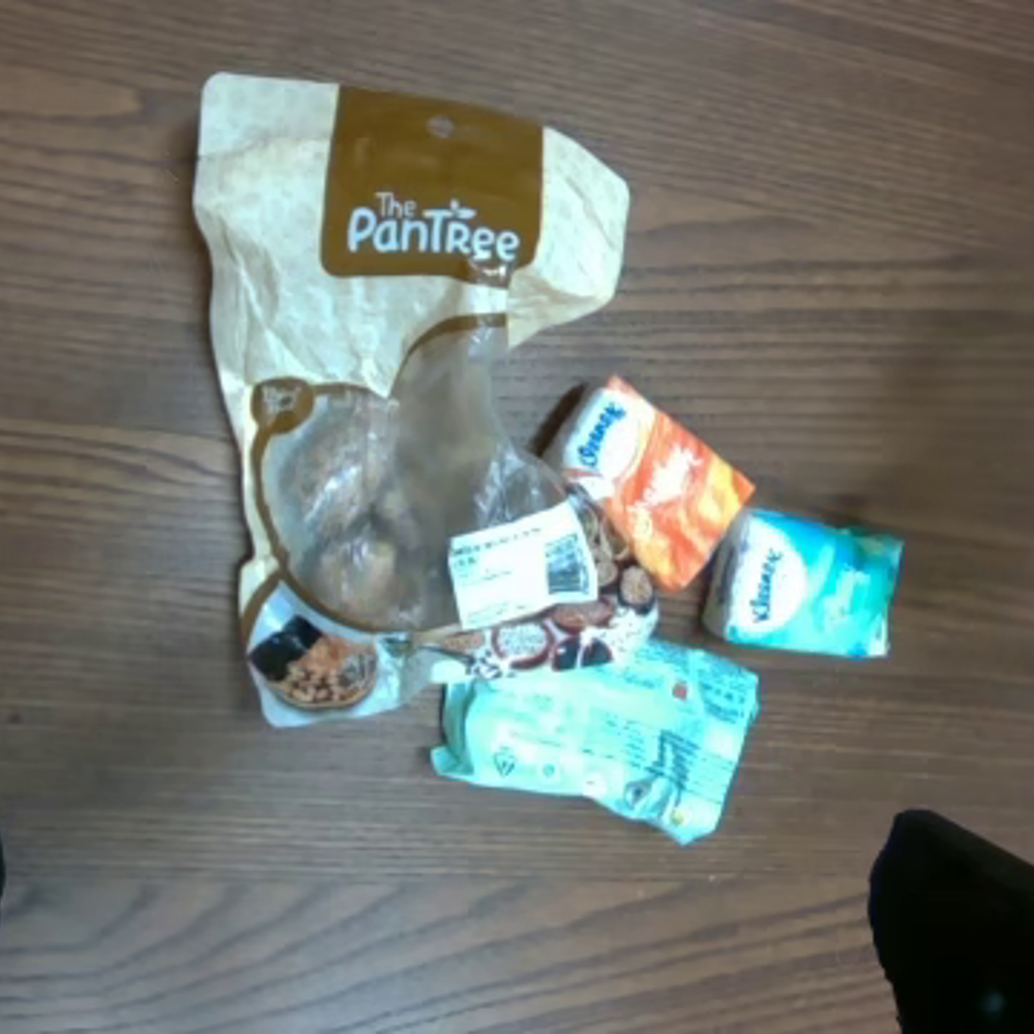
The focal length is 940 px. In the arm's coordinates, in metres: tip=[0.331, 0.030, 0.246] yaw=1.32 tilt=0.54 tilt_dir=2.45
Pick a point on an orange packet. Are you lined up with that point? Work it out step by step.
Orange packet: pixel (636, 460)
Where the gripper would land: (251, 634)
Gap right in the picture ≈ 0.139 m
Gap up in the picture ≈ 0.065 m
Picture right, in the arm's axes = (cos(yaw), sin(yaw)) = (cos(1.32), sin(1.32)) = (0.248, 0.969)
Picture up, in the arm's axes = (-sin(yaw), cos(yaw)) = (-0.969, 0.248)
Move = gap right × picture right + gap up × picture up = 0.139 × (0.248, 0.969) + 0.065 × (-0.969, 0.248) = (-0.029, 0.151) m
Goal = tip + move = (0.331, 0.030) + (-0.029, 0.151) = (0.302, 0.181) m
Distance to move = √((-0.029)² + 0.151²) = 0.154 m
Lined up (within 0.02 m)? 0.154 ≥ 0.02, so no
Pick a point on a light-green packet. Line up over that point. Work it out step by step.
Light-green packet: pixel (616, 733)
Where the gripper would land: (251, 634)
Gap right in the picture ≈ 0.133 m
Gap up in the picture ≈ -0.037 m
Picture right, in the arm's axes = (cos(yaw), sin(yaw)) = (cos(1.32), sin(1.32)) = (0.248, 0.969)
Picture up, in the arm's axes = (-sin(yaw), cos(yaw)) = (-0.969, 0.248)
Move = gap right × picture right + gap up × picture up = 0.133 × (0.248, 0.969) + (-0.037) × (-0.969, 0.248) = (0.069, 0.120) m
Goal = tip + move = (0.331, 0.030) + (0.069, 0.120) = (0.400, 0.150) m
Distance to move = √(0.069² + 0.120²) = 0.138 m
Already lined up (within 0.02 m)? 0.138 ≥ 0.02, so no
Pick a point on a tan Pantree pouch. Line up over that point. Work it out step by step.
Tan Pantree pouch: pixel (412, 219)
Where the gripper would land: (251, 634)
Gap right in the picture ≈ 0.043 m
Gap up in the picture ≈ 0.132 m
Picture right, in the arm's axes = (cos(yaw), sin(yaw)) = (cos(1.32), sin(1.32)) = (0.248, 0.969)
Picture up, in the arm's axes = (-sin(yaw), cos(yaw)) = (-0.969, 0.248)
Move = gap right × picture right + gap up × picture up = 0.043 × (0.248, 0.969) + 0.132 × (-0.969, 0.248) = (-0.117, 0.074) m
Goal = tip + move = (0.331, 0.030) + (-0.117, 0.074) = (0.214, 0.104) m
Distance to move = √((-0.117)² + 0.074²) = 0.138 m
Already lined up (within 0.02 m)? 0.138 ≥ 0.02, so no
